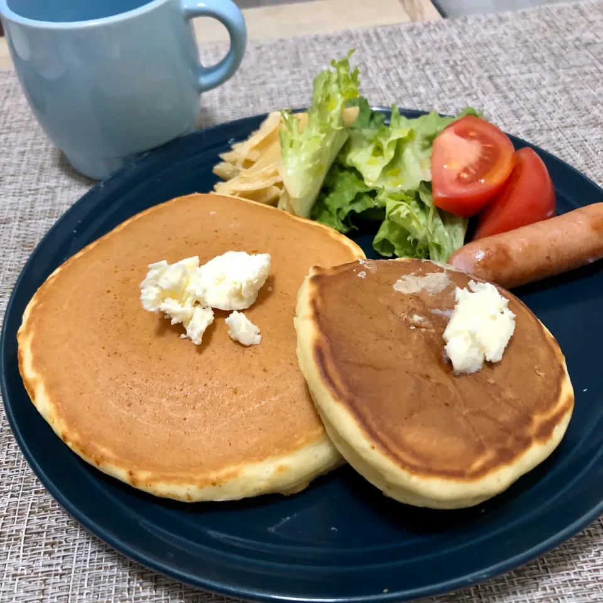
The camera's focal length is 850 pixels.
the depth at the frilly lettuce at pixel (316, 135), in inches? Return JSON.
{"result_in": 15.5}
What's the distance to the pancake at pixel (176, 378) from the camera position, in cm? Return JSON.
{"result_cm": 31.1}
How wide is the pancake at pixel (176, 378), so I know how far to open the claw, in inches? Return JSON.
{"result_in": 5.0}
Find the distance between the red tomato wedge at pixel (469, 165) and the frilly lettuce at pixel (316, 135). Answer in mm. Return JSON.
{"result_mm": 71}
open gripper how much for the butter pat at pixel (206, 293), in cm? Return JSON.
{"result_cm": 2.9}
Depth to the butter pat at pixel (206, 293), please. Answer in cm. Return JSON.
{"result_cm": 32.2}
